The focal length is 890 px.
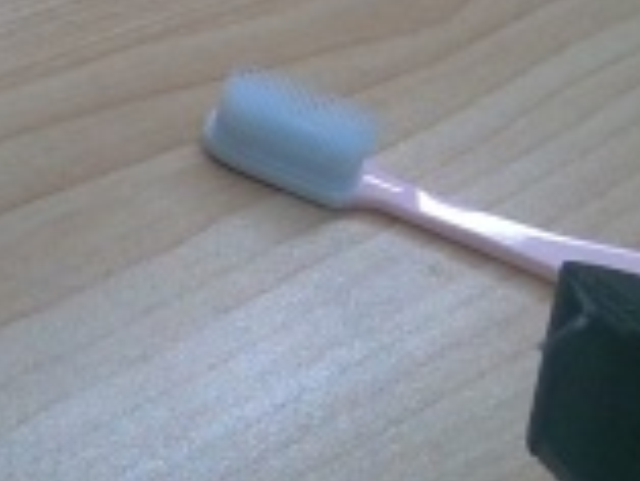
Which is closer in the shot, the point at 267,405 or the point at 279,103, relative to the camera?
the point at 267,405

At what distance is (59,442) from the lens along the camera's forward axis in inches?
4.93

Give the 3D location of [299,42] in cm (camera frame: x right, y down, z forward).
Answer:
(-0.5, -3.9, 18.5)

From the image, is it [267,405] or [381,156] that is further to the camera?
[381,156]

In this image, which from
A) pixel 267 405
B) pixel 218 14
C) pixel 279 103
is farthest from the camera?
pixel 218 14

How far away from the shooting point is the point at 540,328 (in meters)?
0.162

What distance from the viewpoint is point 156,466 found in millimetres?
128

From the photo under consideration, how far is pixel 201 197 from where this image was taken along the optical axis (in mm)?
157

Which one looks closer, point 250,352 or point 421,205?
point 250,352

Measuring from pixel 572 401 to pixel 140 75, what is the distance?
0.339ft

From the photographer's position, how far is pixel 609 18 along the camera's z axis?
21.3 cm

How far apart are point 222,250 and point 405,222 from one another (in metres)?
0.035

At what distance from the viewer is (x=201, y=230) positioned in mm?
153

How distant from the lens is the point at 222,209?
157 millimetres

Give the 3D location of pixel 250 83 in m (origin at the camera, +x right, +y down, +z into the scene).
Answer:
(-0.013, -0.028, 0.164)

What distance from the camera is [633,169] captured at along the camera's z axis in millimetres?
189

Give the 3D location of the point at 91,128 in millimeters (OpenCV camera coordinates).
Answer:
(-42, -21, 159)

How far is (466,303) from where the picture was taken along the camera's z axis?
16.0 centimetres

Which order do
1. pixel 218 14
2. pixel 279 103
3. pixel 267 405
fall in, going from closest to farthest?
pixel 267 405 < pixel 279 103 < pixel 218 14

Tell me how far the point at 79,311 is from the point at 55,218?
0.019 m
